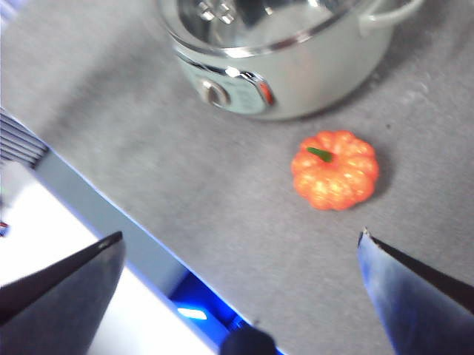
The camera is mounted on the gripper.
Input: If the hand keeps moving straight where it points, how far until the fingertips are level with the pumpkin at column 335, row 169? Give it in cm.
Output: approximately 17.9 cm
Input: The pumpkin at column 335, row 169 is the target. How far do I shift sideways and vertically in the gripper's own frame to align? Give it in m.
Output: 0.087 m right, 0.035 m down
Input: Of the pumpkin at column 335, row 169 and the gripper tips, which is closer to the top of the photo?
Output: the pumpkin at column 335, row 169
